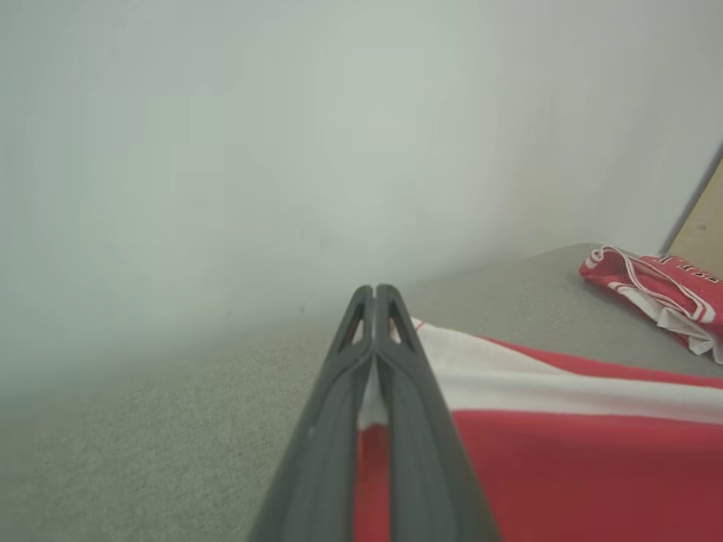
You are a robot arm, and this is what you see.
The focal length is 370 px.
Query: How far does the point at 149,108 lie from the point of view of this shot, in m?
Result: about 0.35 metres
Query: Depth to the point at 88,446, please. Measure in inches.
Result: about 9 inches
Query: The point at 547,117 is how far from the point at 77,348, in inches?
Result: about 30 inches
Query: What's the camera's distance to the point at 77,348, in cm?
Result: about 40 centimetres
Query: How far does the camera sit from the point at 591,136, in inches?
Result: about 28 inches
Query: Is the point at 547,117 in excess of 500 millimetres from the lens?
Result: yes
